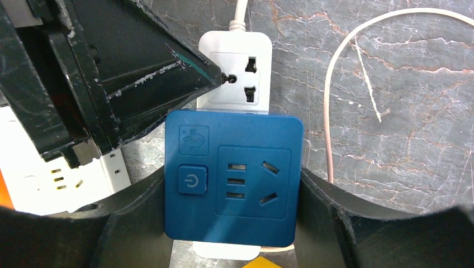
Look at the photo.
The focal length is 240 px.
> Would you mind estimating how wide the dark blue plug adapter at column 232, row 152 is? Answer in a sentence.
The width across the dark blue plug adapter at column 232, row 152 works out to 58 mm.
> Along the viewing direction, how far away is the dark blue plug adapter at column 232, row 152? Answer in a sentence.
The distance from the camera to the dark blue plug adapter at column 232, row 152 comes out to 102 mm.
